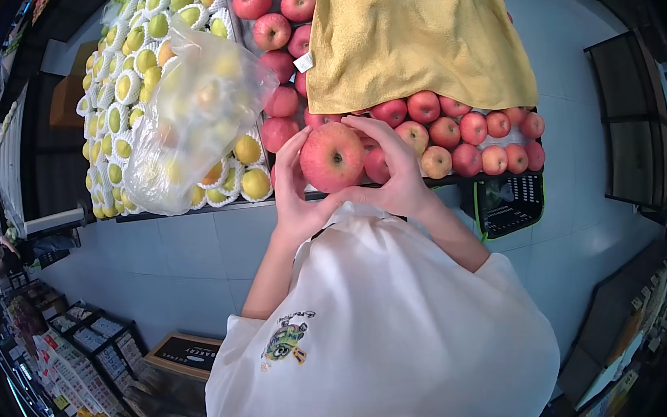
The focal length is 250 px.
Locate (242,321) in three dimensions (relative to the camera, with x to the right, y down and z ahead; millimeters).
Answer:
(-150, 189, 362)

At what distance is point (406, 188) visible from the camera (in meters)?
0.292

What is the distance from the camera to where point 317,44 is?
40.9cm

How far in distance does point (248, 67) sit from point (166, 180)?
267mm

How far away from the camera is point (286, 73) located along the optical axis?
1.447ft

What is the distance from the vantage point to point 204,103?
1.417 ft

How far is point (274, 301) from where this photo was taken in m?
0.385

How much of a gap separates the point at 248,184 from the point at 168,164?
0.229 metres

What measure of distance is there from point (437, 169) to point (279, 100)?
0.372m

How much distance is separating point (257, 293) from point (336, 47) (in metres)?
0.479

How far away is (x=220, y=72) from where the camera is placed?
406mm

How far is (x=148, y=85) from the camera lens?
40.8 cm

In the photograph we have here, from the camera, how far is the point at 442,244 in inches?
14.67

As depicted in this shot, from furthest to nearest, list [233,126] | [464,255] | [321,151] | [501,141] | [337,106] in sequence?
[501,141] > [337,106] > [233,126] > [464,255] > [321,151]

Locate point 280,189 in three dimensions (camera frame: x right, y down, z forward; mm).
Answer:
(-67, -24, 310)

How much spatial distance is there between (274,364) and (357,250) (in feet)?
0.671

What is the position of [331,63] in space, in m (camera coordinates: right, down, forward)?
(-0.001, -0.288, 0.433)

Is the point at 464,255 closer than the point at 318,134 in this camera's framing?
No

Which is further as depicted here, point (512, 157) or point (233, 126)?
point (512, 157)

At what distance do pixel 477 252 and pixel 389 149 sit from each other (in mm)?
240

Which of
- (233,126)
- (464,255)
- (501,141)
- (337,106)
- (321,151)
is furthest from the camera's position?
(501,141)

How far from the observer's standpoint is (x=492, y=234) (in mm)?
1093

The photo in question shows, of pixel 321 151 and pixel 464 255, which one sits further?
pixel 464 255
